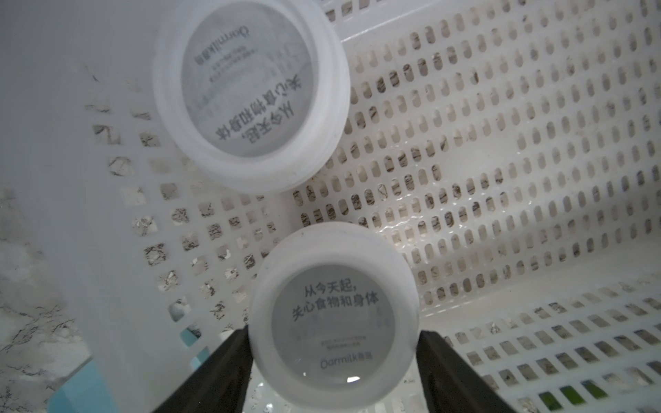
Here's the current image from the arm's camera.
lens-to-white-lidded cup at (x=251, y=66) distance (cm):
7.9
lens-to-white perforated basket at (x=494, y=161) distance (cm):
15.4
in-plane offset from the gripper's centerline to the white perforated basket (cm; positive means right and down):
[10.7, -4.6]
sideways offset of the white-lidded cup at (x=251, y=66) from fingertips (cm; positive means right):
-2.8
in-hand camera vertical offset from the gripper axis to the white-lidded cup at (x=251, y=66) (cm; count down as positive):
-9.3
